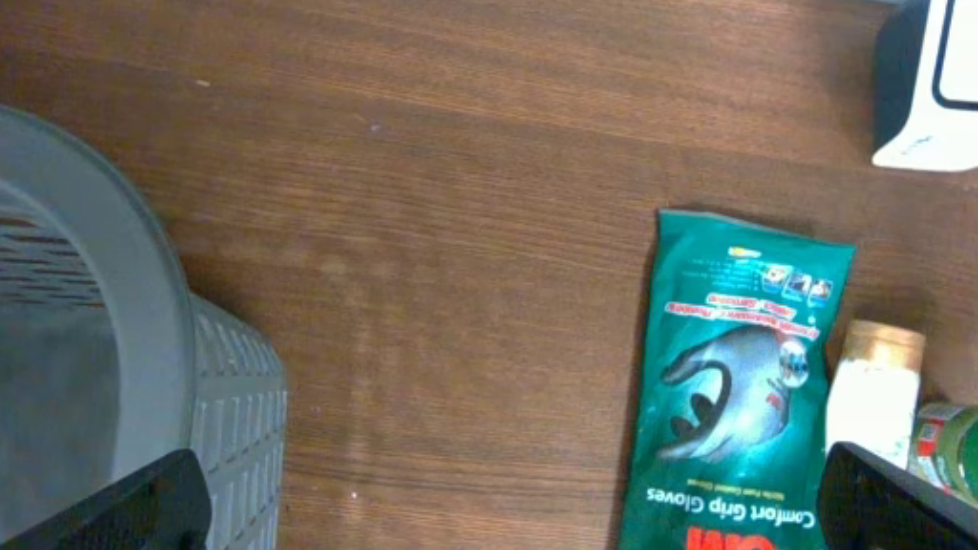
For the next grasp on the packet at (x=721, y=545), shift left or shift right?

Right.

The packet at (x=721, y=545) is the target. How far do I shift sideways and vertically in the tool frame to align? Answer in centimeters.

Right 13.3 cm, down 27.1 cm.

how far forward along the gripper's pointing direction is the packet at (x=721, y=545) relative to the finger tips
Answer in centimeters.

21.1 cm.

